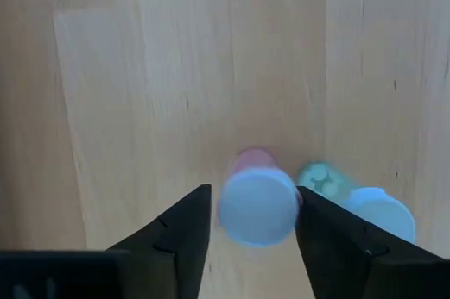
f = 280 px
- Please report the distance between the fingertips and the white cap at pixel 258,200. Use inches.
= 0.8
